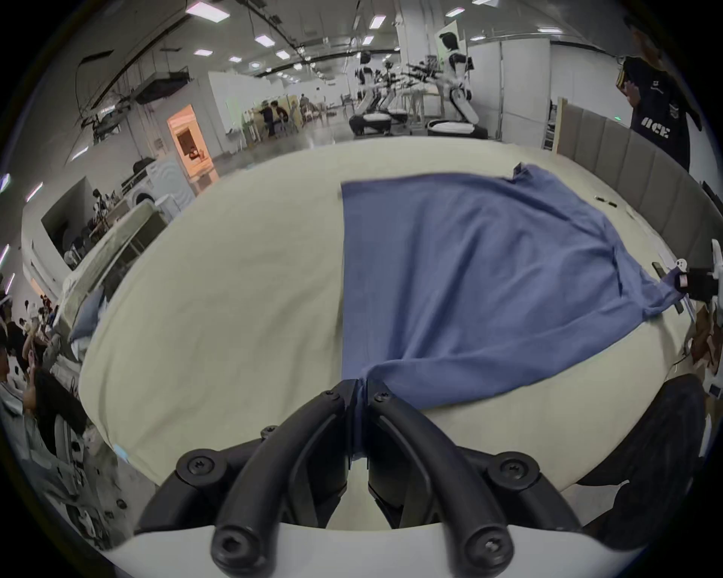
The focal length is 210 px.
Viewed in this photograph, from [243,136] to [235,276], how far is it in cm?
758.7

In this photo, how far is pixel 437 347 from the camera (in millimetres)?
171

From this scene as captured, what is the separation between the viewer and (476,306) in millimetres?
192

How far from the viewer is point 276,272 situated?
278 mm

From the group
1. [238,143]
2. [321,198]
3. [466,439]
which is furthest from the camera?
[238,143]

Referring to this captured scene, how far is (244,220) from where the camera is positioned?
41.5 cm

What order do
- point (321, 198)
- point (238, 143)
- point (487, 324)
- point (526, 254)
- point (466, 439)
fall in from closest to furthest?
point (466, 439)
point (487, 324)
point (526, 254)
point (321, 198)
point (238, 143)

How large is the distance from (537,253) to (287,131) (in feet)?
24.51

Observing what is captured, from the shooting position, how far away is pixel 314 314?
0.733 ft

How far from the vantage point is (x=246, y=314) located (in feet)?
0.77

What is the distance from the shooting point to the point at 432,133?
2.00 m

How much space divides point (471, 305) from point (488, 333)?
0.111ft

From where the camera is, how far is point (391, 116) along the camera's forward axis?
3.51 m

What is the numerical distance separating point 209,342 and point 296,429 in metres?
0.22

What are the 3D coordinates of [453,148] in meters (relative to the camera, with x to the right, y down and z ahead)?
(0.335, -0.515, 0.622)

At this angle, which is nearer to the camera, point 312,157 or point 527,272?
point 527,272

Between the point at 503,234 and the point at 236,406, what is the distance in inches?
14.89

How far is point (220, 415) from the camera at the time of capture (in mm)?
156

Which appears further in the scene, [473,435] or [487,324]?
[487,324]

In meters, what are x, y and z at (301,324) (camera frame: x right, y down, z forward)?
(-0.063, 0.036, 0.217)

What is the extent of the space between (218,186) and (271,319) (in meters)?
0.90

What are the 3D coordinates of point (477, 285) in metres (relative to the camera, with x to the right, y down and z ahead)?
(0.123, -0.006, 0.207)

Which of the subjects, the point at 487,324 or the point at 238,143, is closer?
the point at 487,324
